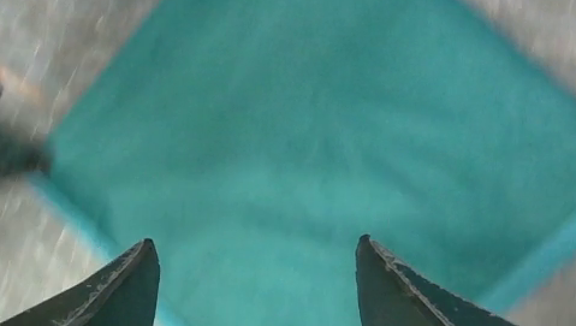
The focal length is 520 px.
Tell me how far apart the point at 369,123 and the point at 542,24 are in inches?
3.57

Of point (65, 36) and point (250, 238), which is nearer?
point (250, 238)

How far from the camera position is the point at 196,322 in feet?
0.959

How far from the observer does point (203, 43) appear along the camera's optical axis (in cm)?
29.6

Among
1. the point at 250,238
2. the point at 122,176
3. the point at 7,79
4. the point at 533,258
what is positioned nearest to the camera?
the point at 533,258

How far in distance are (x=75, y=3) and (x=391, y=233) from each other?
236 millimetres

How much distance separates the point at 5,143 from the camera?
0.188 metres

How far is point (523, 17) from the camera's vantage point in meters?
0.253

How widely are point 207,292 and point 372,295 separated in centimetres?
18.2

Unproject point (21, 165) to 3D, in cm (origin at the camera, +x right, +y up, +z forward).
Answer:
(-10.3, -0.1, 19.5)

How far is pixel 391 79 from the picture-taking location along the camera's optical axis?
26.8cm

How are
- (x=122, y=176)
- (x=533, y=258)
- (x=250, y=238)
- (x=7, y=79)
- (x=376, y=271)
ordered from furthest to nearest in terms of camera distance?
(x=7, y=79), (x=122, y=176), (x=250, y=238), (x=533, y=258), (x=376, y=271)

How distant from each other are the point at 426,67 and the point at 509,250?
0.097 meters

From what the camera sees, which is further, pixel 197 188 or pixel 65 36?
pixel 65 36

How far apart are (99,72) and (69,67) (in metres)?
0.023

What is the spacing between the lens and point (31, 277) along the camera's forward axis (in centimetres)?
32.8

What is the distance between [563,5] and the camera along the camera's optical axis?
0.815 ft

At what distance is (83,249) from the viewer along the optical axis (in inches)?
12.50

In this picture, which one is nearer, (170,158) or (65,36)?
(170,158)

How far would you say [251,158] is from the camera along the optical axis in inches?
11.28

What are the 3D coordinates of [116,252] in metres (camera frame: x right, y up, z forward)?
(-0.105, -0.054, 0.308)

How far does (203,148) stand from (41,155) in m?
0.106

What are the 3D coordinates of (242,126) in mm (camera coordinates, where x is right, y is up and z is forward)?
(-26, 20, 289)
